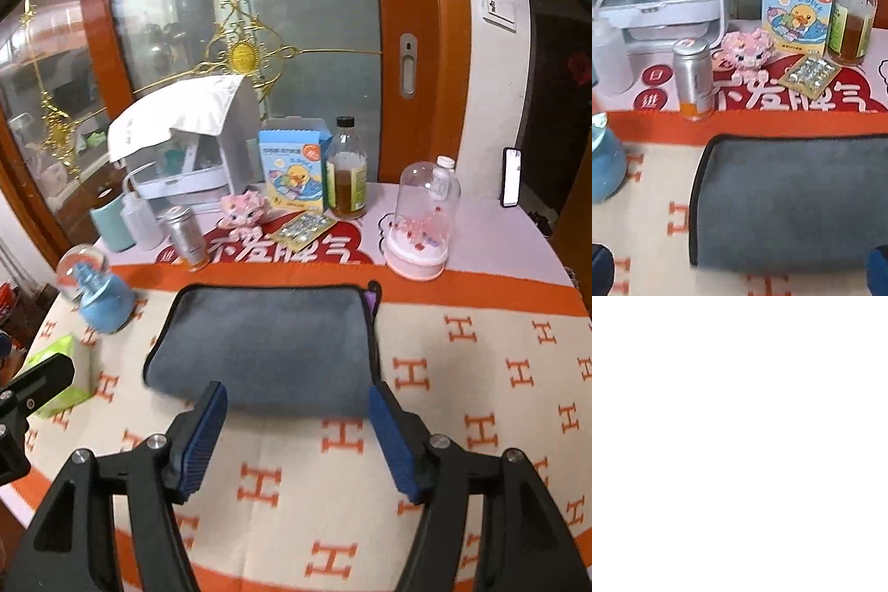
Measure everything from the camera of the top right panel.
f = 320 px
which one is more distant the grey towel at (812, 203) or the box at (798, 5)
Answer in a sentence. As for the grey towel at (812, 203) and the box at (798, 5), the farther away is the box.
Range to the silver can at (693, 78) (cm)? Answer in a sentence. The silver can at (693, 78) sits 41 centimeters from the camera.
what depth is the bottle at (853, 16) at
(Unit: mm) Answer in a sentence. The range from the camera to the bottle at (853, 16) is 470 millimeters.
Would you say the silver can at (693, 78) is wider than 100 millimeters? Nope
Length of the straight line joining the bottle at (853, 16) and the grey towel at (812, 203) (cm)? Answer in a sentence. The real-world distance between the bottle at (853, 16) and the grey towel at (812, 203) is approximately 33 centimeters.
